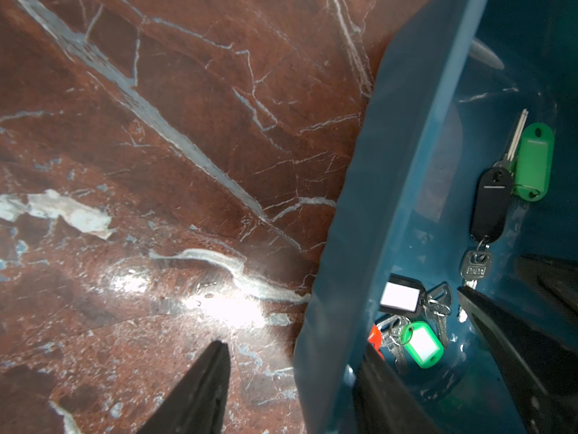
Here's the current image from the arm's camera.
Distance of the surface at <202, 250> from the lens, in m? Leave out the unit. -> 0.125
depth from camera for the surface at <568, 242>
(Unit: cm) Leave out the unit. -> 15.1
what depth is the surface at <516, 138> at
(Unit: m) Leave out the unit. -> 0.160
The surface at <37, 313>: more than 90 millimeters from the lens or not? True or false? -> true
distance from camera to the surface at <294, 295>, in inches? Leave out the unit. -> 5.7
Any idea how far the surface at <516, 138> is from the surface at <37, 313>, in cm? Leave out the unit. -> 28.3
